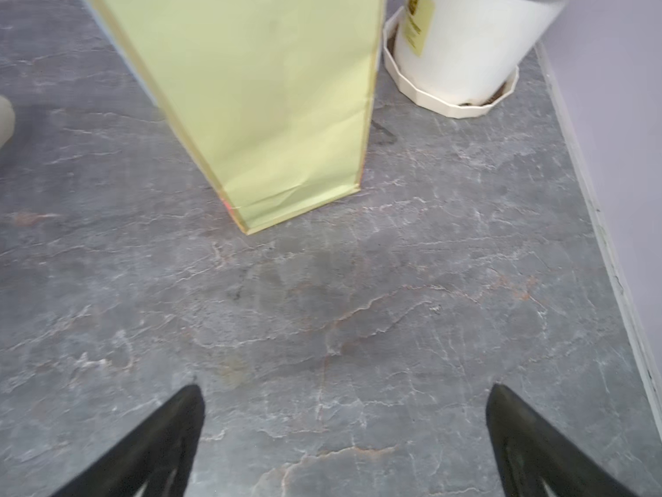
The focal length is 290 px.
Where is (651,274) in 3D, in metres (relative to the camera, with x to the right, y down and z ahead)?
(0.295, 0.022, 0.259)

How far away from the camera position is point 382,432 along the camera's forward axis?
8.70 inches

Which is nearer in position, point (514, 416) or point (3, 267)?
point (514, 416)

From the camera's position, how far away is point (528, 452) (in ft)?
0.23

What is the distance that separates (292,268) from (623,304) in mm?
314

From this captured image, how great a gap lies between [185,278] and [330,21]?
202mm

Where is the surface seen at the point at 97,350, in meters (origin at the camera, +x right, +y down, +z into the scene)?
(-0.166, 0.067, 0.222)

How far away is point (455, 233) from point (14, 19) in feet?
1.62

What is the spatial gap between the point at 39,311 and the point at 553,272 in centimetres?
42.9

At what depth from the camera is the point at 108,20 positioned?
0.09 meters

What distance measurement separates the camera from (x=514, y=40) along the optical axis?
0.801ft

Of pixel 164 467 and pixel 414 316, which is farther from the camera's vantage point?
pixel 414 316

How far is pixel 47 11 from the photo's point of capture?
1.041 ft

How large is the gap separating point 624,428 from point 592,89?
349 millimetres

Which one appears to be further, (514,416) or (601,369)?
(601,369)

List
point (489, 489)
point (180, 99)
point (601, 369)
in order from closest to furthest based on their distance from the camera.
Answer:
1. point (180, 99)
2. point (489, 489)
3. point (601, 369)

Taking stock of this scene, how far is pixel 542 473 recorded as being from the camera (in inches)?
2.65

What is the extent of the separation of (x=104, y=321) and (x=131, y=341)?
0.03m

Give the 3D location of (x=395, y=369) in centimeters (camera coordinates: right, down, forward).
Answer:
(5.2, 8.8, 23.5)

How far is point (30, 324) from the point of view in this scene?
0.733 feet

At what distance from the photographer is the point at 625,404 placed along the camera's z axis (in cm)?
24.3

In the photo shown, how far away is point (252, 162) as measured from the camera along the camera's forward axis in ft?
0.57

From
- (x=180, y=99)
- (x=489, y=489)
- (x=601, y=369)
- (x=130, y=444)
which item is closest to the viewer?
(x=130, y=444)
